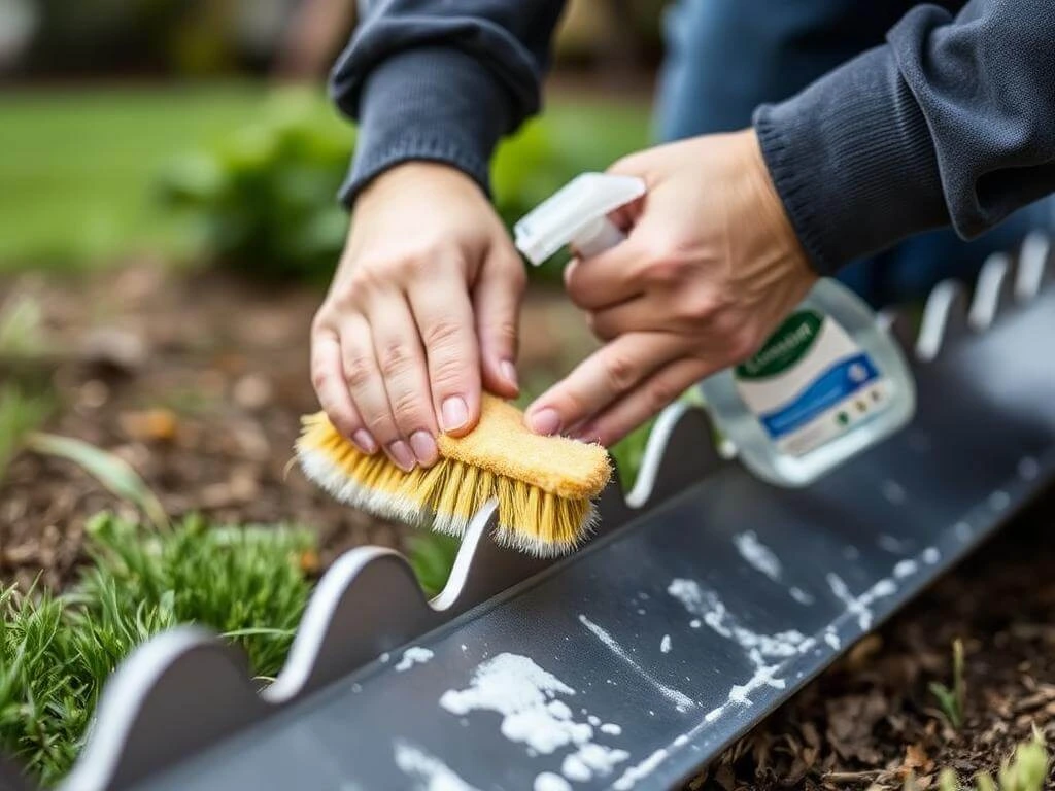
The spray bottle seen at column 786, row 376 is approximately 0.094 m in width.
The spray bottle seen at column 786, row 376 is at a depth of 0.871 m.
